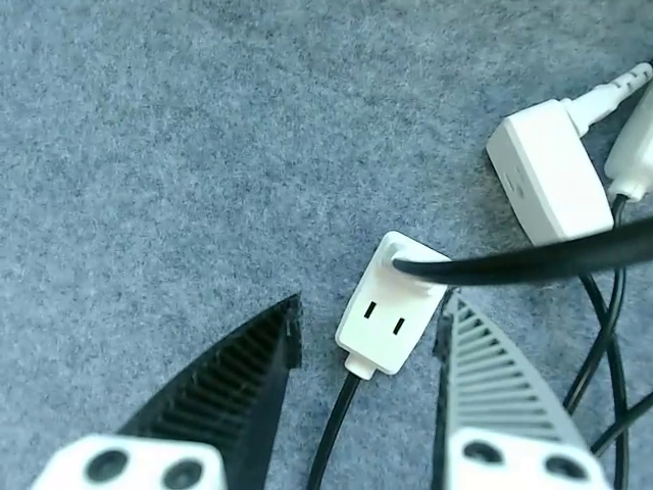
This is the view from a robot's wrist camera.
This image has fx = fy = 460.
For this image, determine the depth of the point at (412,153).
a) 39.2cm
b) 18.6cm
b
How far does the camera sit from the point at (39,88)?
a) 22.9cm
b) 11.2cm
a
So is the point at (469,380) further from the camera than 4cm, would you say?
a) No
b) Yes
b
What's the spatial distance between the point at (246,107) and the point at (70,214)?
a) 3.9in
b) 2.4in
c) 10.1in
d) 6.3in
a
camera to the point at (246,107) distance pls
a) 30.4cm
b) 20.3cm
b
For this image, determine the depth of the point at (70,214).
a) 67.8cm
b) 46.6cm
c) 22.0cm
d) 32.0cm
c
